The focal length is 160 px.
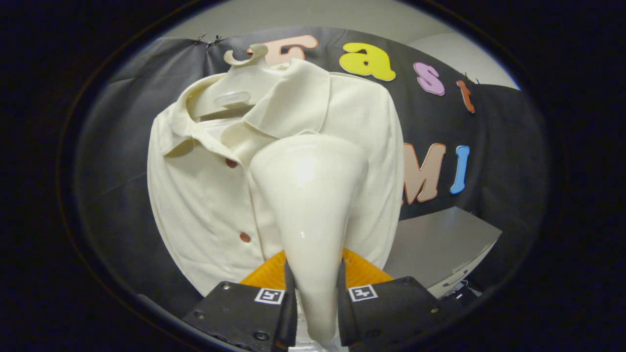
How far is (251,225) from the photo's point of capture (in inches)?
6.55

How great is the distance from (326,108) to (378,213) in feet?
0.47

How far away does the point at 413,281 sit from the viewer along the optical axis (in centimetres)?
6.1

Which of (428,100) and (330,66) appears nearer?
(330,66)

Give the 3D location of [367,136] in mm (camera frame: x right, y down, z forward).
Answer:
(53, -56, 158)

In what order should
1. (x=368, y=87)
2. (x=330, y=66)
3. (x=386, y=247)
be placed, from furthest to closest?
(x=330, y=66) > (x=386, y=247) > (x=368, y=87)

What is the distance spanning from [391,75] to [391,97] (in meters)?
0.13

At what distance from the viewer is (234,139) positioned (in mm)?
141

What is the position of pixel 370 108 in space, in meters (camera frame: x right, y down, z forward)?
(0.063, -0.099, 0.161)

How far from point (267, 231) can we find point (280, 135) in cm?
12.2

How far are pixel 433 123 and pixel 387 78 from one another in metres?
0.29

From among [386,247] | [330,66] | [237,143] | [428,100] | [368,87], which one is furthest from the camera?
[428,100]

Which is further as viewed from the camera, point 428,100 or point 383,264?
point 428,100

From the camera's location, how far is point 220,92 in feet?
0.48

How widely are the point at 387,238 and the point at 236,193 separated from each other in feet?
0.64

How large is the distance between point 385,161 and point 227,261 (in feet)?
0.83

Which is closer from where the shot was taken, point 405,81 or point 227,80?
point 227,80

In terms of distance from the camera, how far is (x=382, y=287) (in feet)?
0.20

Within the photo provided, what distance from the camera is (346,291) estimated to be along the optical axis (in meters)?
0.07

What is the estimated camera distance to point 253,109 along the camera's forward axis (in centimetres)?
13.4

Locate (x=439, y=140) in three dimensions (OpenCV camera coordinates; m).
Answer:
(0.543, -0.215, 0.531)

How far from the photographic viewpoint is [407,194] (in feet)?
1.92

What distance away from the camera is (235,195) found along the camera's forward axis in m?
0.16
